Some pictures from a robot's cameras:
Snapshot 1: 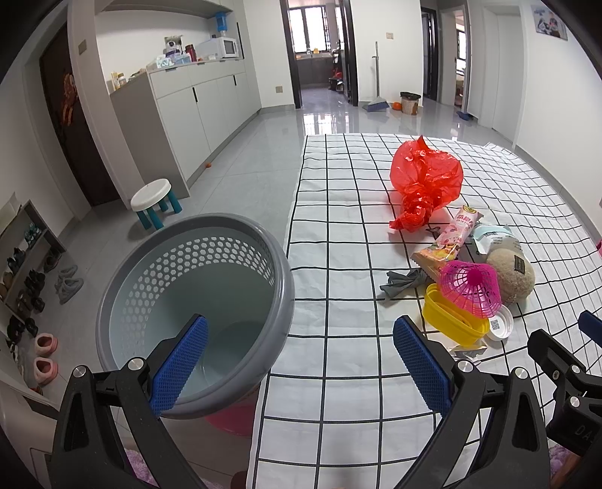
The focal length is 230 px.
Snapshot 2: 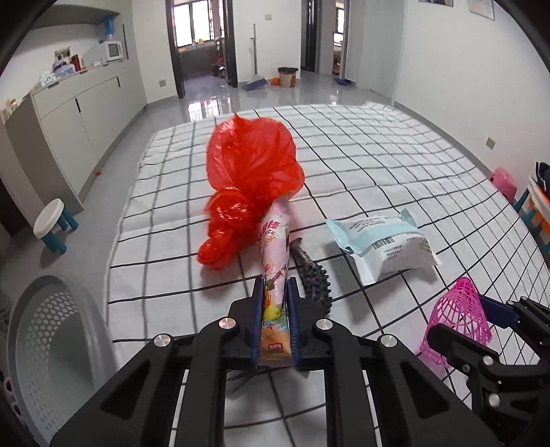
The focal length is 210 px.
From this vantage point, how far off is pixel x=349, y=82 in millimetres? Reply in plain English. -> Its depth is about 2689 mm.
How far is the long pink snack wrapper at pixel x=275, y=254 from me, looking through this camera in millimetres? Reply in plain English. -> It's roughly 126 mm from the lens.
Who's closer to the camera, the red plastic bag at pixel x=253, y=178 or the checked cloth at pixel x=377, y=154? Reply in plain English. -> The red plastic bag is the nearer one.
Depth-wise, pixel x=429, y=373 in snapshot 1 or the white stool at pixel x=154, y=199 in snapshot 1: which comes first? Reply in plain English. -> Should be pixel x=429, y=373 in snapshot 1.
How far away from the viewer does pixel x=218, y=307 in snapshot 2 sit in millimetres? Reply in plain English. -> That's 158 mm.
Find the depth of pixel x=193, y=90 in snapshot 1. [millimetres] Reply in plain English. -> Roughly 1167 mm.
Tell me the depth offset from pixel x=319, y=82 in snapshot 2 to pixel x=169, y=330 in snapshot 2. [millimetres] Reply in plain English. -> Roughly -2572 mm.
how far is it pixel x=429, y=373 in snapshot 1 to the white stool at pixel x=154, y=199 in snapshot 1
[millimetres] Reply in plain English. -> Close to 1254 mm.
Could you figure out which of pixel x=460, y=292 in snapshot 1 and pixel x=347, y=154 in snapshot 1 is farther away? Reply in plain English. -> Probably pixel x=347, y=154 in snapshot 1.
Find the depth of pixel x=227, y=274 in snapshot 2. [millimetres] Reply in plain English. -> Close to 177 mm.
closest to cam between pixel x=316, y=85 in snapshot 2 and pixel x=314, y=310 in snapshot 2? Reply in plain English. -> Pixel x=314, y=310 in snapshot 2 sits closer.
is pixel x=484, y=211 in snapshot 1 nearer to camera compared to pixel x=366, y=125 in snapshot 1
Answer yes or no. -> yes
